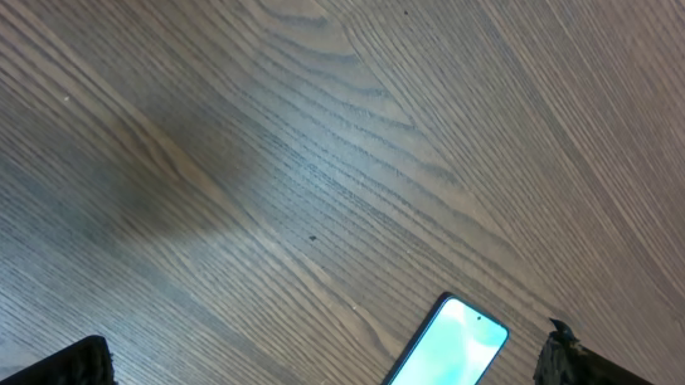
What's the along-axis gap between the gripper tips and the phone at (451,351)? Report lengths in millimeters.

181

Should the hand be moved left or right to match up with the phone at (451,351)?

right

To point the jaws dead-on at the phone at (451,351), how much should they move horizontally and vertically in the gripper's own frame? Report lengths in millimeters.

right: 114 / down: 176

